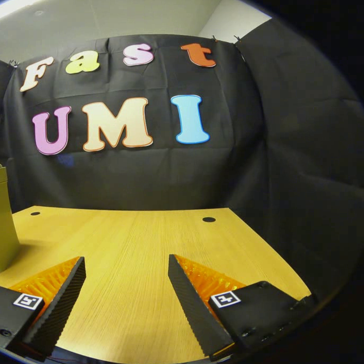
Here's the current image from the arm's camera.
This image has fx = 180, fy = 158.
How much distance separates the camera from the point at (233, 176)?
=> I'd say 83.1 cm.
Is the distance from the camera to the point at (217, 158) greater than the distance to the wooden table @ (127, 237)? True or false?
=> true
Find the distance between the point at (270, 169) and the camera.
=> It's roughly 80.8 cm from the lens.
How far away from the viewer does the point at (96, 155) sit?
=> Somewhere near 77.8 cm.
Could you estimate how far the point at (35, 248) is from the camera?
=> Roughly 31.7 cm from the viewpoint.
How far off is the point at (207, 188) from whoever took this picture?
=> Its depth is about 82.5 cm.
